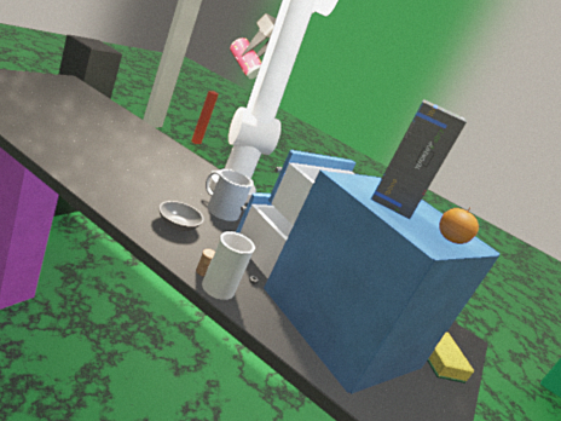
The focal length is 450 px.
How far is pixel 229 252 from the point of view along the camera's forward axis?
2.633 ft

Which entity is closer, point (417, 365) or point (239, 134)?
point (417, 365)

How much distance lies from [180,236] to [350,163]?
0.413 meters

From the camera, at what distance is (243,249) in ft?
2.831

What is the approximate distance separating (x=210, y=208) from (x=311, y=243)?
1.254 ft

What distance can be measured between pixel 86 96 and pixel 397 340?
1.303 m

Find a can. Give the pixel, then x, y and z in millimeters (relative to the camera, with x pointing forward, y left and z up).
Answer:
(247,59), at (1452, 109, 492)

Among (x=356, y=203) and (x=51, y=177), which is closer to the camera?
(x=356, y=203)

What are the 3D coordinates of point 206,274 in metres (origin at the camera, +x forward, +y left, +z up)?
(0.852, 0.141, -0.120)

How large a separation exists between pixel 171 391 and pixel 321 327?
816 millimetres

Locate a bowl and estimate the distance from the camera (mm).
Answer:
[180,215], 1043 mm

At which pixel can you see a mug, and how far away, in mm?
(227, 194), 1099 mm

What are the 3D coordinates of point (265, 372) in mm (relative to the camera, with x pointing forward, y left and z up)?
(1651, 56, -588)

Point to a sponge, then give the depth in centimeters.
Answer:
[450, 362], 90.3 centimeters

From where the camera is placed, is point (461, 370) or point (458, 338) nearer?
point (461, 370)

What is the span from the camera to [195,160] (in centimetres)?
140.1

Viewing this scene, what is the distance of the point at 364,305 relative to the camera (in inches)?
29.14

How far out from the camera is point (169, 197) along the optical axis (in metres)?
1.115

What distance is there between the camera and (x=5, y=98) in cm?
124.1

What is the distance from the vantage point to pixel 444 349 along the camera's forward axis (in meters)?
0.938

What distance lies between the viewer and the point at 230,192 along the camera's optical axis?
1.097m
